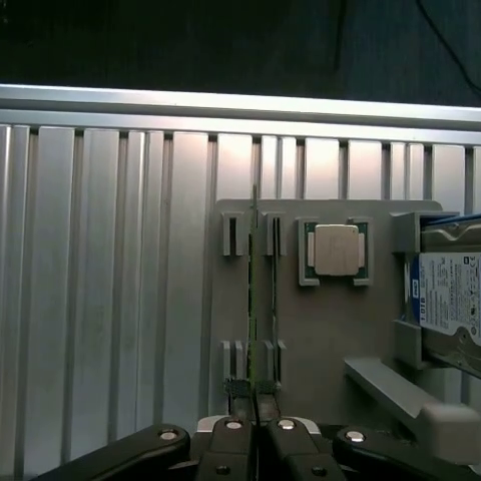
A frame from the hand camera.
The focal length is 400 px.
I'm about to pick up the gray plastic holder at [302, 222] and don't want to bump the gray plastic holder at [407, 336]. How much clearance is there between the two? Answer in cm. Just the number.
7.7
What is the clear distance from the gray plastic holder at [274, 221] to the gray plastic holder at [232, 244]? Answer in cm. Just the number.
1.6
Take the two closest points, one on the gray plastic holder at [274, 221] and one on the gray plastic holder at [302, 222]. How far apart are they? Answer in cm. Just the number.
1.4
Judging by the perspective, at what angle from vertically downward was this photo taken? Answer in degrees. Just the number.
5
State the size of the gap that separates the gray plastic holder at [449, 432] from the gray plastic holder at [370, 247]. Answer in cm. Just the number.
6.1
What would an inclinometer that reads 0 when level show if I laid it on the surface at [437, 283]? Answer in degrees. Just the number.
89
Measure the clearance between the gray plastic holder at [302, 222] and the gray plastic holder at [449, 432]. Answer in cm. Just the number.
6.9
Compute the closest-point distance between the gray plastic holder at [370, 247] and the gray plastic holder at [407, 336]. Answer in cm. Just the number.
3.9
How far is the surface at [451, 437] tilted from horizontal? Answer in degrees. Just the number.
2
